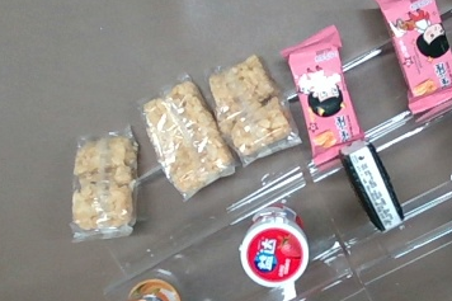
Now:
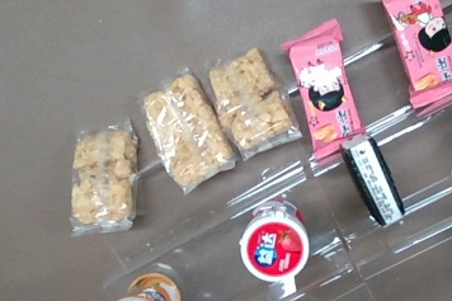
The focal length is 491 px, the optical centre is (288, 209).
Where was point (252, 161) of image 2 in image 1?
[251, 167]
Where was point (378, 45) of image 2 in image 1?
[377, 51]
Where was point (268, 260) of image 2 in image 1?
[268, 266]
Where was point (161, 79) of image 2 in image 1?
[161, 86]
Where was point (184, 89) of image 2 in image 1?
[184, 96]
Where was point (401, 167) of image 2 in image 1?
[400, 172]
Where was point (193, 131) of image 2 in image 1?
[193, 137]
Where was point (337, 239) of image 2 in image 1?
[336, 244]
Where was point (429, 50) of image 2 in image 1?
[427, 56]
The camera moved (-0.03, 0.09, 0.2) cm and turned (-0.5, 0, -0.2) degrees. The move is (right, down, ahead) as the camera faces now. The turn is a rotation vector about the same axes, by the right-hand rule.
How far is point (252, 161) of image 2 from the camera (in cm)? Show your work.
In image 1: (251, 167)
Lens distortion: small
With the camera's turn undone = (251, 167) rotated by (0.5, 0, 0.2) degrees = (251, 163)
Shift in y = 163 - 161 = 2 px, too small to triangulate
Depth ≈ 54.5 cm
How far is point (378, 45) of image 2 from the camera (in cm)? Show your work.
In image 1: (377, 51)
Lens distortion: small
With the camera's turn undone = (377, 51) rotated by (0.5, 0, 0.2) degrees = (378, 47)
Shift in y = 47 - 45 = 2 px, too small to triangulate
Depth ≈ 52.1 cm
